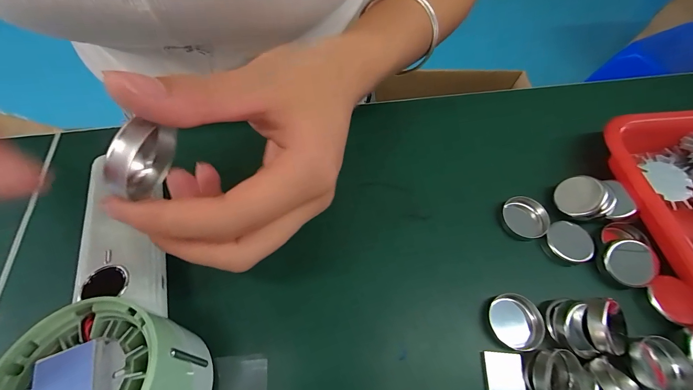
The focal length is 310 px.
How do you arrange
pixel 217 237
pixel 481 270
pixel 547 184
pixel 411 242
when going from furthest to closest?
pixel 411 242, pixel 481 270, pixel 547 184, pixel 217 237

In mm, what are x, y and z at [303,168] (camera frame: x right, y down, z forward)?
(-17, -11, 123)

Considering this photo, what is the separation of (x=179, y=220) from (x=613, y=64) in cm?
105.8

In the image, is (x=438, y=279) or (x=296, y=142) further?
(x=438, y=279)

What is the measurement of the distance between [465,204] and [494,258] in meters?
0.08

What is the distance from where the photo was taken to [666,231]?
0.623 ft

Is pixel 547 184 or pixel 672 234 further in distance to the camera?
pixel 547 184

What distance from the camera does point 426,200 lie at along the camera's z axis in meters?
0.37

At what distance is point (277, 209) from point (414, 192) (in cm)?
29.2

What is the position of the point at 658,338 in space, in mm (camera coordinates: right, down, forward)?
(177, 81, 173)

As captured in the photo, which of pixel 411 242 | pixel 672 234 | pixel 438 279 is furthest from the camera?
pixel 411 242

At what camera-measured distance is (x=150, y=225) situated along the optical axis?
0.355ft

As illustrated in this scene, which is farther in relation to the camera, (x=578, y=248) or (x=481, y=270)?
(x=481, y=270)

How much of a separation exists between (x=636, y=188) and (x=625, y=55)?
0.81 meters

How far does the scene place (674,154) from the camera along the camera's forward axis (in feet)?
0.78

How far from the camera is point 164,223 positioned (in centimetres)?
10.9

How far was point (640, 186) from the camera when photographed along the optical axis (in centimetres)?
20.4

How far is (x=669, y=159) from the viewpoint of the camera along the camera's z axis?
0.23 metres

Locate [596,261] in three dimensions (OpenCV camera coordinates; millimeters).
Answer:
(166, 44, 202)

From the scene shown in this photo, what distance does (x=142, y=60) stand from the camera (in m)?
0.22

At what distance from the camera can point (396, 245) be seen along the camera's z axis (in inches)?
13.79

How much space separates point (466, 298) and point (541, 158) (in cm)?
13.7
